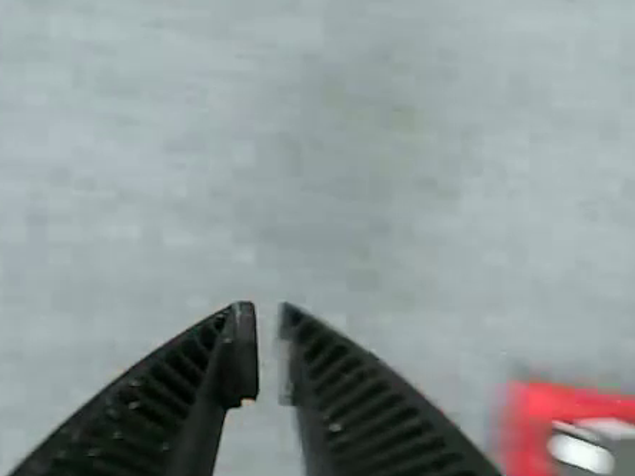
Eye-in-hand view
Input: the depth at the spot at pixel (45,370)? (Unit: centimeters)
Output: 21.8
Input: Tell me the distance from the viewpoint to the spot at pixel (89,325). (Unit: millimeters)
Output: 223
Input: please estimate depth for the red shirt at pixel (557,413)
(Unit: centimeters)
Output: 24.8
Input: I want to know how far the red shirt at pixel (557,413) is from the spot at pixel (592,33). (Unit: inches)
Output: 6.4
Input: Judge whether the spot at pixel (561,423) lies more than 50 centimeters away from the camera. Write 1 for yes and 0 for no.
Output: 0
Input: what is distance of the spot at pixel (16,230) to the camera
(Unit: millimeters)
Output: 219
